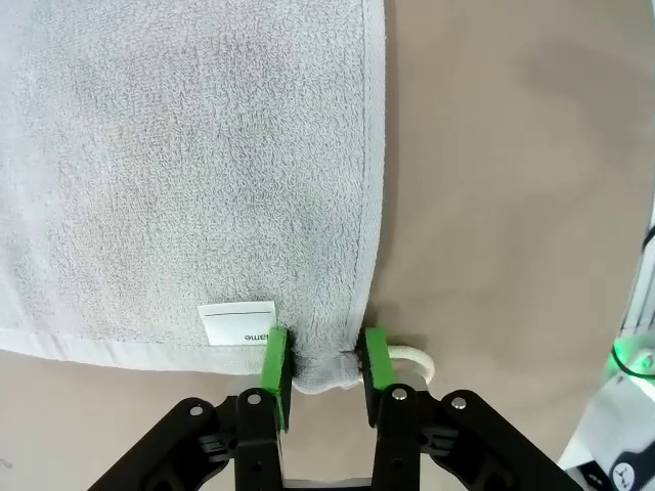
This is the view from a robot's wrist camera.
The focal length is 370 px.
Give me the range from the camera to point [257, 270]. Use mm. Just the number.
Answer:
146
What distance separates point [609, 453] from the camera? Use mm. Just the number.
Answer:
287
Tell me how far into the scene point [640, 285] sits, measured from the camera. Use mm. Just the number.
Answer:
306
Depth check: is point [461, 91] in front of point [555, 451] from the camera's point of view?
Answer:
Yes.
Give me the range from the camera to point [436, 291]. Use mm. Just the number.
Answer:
150
